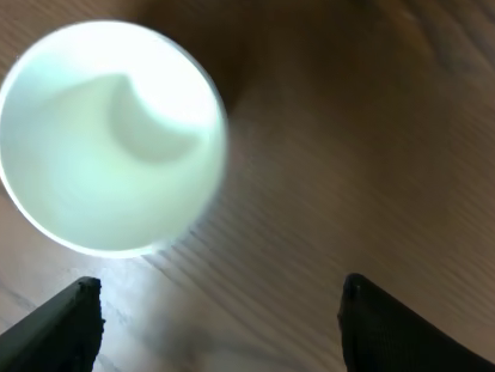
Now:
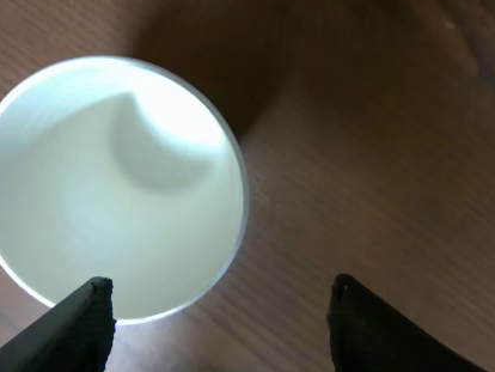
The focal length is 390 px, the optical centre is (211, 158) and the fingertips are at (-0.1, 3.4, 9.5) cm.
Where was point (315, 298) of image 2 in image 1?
[291, 264]
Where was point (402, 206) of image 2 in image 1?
[366, 175]
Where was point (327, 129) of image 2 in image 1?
[300, 105]
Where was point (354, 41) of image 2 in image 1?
[325, 28]
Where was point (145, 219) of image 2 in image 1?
[135, 187]
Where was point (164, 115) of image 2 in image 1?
[156, 94]
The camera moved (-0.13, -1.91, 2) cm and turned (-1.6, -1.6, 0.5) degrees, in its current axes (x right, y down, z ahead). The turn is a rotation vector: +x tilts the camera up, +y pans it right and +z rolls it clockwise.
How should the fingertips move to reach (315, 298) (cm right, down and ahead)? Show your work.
Same point in image 1: (291, 264)
Lens distortion: small
With the camera's turn undone = (291, 264) rotated by (1.6, 1.6, -0.5) degrees = (303, 252)
Parallax in y = 252 - 298 = -46 px
Pixels from centre = 252 - 158 = 94 px
Depth = (focal length × move down - pixels from centre × move ahead) / parallax = (390 × (-1.91) - 94 × 2) / (-46) = (-744.9 - 188) / (-46) = -932.9 / (-46) = 20.3 cm
Right of the camera = (x - centre x) × depth / focal length = (315 - 211) × 20.3 / 390 = 5.4 cm
Down from the camera = (y - centre y) × depth / focal length = (298 - 158) × 20.3 / 390 = 7.3 cm
From the fingertips = (right, down, depth) - fingertips = (5.4, 7.3, 20.3) - (-0.1, 3.4, 9.5) = (5.5, 3.9, 10.8) cm
Is that point where the fingertips would close? no
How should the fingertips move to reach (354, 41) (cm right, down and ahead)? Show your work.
Same point in image 1: (325, 28)
Lens distortion: small
With the camera's turn undone = (325, 28) rotated by (1.6, 1.6, -0.5) degrees = (337, 14)
Parallax in y = 14 - 41 = -27 px
Pixels from centre = 14 - 158 = -144 px
Depth = (focal length × move down - pixels from centre × move ahead) / parallax = (390 × (-1.91) - (-144) × 2) / (-27) = (-744.9 - (-288)) / (-27) = -456.9 / (-27) = 16.9 cm
Right of the camera = (x - centre x) × depth / focal length = (354 - 211) × 16.9 / 390 = 6.2 cm
Down from the camera = (y - centre y) × depth / focal length = (41 - 158) × 16.9 / 390 = -5.1 cm
From the fingertips = (right, down, depth) - fingertips = (6.2, -5.1, 16.9) - (-0.1, 3.4, 9.5) = (6.3, -8.5, 7.4) cm
Is that point where the fingertips would close? no
